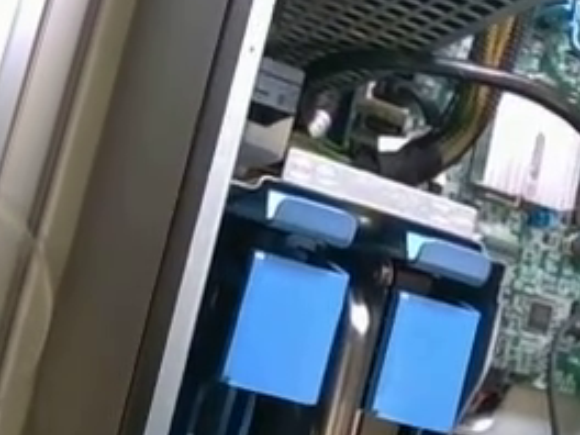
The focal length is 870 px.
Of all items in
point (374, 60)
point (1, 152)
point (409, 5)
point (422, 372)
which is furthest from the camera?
point (1, 152)

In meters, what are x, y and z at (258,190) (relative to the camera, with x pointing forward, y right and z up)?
(0.170, -0.006, 0.005)

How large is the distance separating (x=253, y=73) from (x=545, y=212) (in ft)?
0.719

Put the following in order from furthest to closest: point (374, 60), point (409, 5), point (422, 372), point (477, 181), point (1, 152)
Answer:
1. point (477, 181)
2. point (1, 152)
3. point (374, 60)
4. point (409, 5)
5. point (422, 372)

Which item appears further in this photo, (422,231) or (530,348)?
(530,348)

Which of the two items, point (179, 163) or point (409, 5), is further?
point (409, 5)

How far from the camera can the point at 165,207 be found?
6.14 inches

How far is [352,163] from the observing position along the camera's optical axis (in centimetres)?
25.0

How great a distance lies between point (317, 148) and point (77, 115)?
0.112 m

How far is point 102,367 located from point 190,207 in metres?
0.047

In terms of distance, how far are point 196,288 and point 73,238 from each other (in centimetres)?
17.2

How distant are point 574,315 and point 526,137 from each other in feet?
0.245

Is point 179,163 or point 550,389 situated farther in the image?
point 550,389

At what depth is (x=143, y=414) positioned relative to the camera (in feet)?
0.473

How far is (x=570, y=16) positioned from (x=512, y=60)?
10.5 centimetres

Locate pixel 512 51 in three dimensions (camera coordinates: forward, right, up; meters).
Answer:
(0.256, 0.066, 0.049)

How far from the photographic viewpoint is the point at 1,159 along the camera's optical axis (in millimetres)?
307

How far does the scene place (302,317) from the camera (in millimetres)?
168

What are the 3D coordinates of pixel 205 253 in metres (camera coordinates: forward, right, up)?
(0.149, -0.014, -0.006)

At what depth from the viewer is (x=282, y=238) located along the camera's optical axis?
0.171 meters

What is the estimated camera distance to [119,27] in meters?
0.323

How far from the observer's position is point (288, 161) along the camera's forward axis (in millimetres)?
169

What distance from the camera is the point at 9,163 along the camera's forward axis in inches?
12.12
